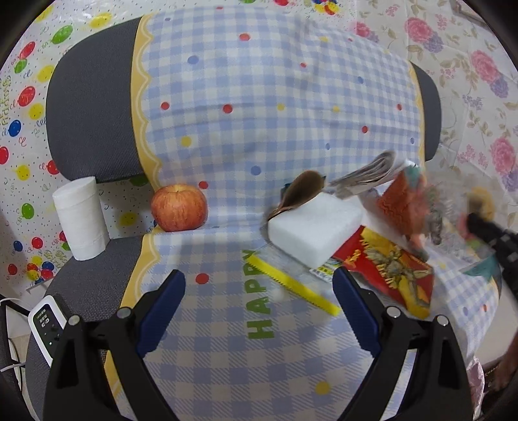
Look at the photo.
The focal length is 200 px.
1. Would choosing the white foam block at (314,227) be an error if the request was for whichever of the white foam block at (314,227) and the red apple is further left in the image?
Yes
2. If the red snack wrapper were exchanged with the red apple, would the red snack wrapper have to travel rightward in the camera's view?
No
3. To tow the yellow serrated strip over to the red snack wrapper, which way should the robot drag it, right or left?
Right
